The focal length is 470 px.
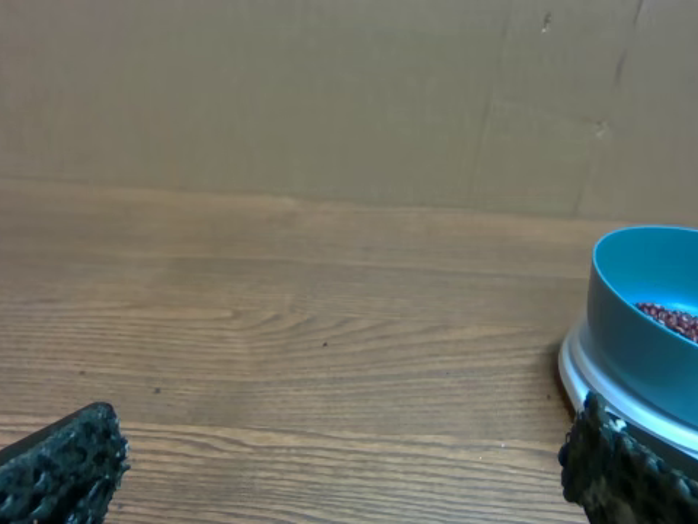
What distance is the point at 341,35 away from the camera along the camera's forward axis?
530mm

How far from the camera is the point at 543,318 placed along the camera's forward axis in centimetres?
41.8

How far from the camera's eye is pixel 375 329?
1.279ft

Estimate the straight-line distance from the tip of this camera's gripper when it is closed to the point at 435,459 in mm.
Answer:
215

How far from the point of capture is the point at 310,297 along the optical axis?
424 millimetres

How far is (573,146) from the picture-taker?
0.585 metres

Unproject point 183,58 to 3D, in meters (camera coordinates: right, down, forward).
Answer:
(-0.191, -0.234, 0.546)

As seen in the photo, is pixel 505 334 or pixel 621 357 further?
pixel 505 334

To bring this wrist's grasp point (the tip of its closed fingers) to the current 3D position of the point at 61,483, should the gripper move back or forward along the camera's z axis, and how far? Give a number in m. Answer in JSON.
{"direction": "back", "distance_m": 0.017}

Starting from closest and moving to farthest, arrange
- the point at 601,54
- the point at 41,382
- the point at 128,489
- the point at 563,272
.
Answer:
1. the point at 128,489
2. the point at 41,382
3. the point at 563,272
4. the point at 601,54

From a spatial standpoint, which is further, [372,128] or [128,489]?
[372,128]

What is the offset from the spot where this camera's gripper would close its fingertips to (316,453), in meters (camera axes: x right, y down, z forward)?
(-0.020, 0.081, 0.189)

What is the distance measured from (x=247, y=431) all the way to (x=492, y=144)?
455 mm

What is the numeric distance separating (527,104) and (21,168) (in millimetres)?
646

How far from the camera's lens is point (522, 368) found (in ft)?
1.179

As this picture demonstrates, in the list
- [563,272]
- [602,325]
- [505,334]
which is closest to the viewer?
[602,325]

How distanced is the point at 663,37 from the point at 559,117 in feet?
0.441

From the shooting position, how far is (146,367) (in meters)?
0.336

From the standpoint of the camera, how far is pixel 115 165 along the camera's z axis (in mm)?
610

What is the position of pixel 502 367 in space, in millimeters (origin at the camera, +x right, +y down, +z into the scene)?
(118, 81, 360)

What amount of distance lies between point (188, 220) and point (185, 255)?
83 mm

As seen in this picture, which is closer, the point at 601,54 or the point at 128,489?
the point at 128,489

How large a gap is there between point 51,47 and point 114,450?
0.609 metres

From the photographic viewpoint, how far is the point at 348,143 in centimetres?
59.0

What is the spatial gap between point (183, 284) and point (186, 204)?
0.181 m

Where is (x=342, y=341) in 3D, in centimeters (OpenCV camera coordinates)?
(-0.5, 6.3, 37.4)

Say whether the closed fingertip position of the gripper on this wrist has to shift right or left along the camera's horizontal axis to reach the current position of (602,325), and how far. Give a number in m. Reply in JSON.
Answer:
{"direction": "right", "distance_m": 0.156}
